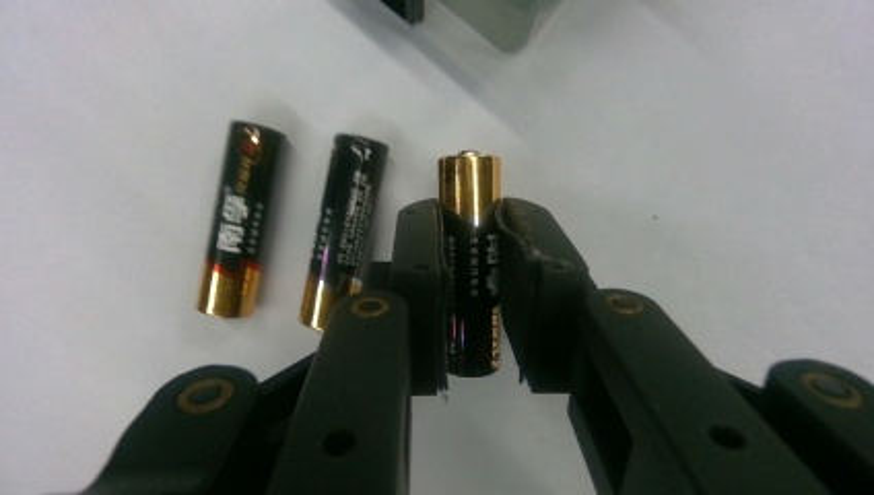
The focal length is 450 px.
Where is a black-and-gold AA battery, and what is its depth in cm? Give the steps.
Position in the image: (256, 143)
Edges: (224, 317), (258, 126)
Span in pixels = √((258 − 224)² + (317 − 126)²) = 194 px
Physical span ≈ 4.8 cm
Depth = focal length × physical span ÷ span in pixels = 450 × 4.8 ÷ 194 = 11.1 cm
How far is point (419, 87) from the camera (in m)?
0.119
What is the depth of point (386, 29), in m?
0.118
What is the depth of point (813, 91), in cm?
11.5
